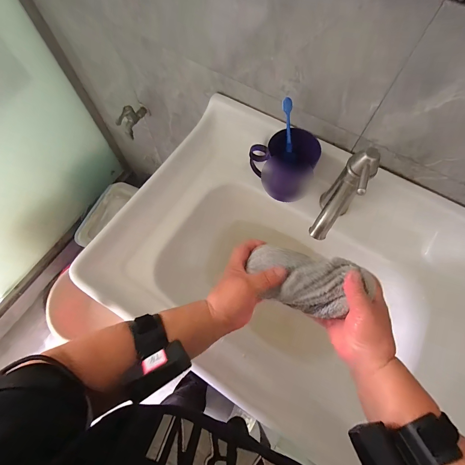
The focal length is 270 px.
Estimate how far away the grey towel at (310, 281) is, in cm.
36.1
